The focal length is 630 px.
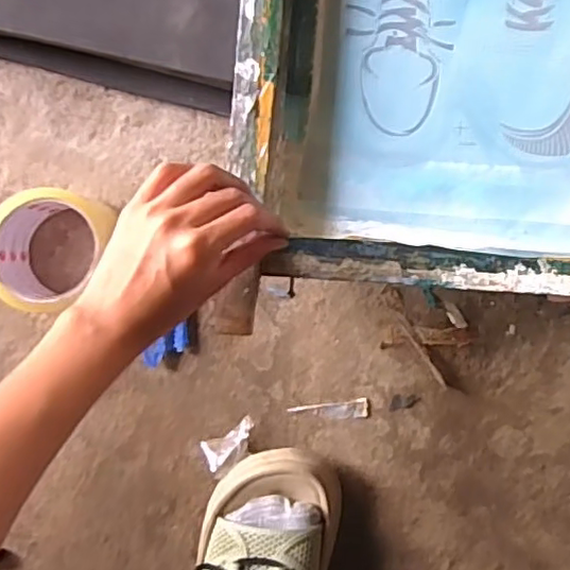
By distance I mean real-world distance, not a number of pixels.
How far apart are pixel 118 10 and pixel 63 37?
0.046 meters

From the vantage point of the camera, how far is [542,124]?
455 mm

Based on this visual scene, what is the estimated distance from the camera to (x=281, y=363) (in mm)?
555

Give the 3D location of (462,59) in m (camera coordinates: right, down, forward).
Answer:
(0.139, -0.177, 0.463)

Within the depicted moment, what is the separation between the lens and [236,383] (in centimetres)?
56.3

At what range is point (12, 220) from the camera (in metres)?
0.545

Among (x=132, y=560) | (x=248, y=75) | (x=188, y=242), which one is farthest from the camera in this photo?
(x=132, y=560)

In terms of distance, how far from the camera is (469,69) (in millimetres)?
462

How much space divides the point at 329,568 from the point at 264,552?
0.071 meters

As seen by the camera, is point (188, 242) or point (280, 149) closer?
point (188, 242)

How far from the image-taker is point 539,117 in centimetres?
45.6

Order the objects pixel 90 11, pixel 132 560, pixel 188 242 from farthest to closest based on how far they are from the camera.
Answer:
1. pixel 132 560
2. pixel 90 11
3. pixel 188 242

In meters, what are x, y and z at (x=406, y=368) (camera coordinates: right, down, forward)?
(0.106, 0.070, 0.536)

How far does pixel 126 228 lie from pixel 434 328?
266 millimetres

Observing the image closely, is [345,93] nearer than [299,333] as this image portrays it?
Yes

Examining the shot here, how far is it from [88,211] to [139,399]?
0.530 ft

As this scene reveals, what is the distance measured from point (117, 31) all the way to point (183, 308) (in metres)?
0.245

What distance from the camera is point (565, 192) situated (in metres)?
0.450

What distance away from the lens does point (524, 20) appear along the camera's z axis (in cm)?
45.2

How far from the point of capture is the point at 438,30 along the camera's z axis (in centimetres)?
46.5

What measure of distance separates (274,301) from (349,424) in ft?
0.398

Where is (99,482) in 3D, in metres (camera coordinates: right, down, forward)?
(-0.144, 0.158, 0.580)
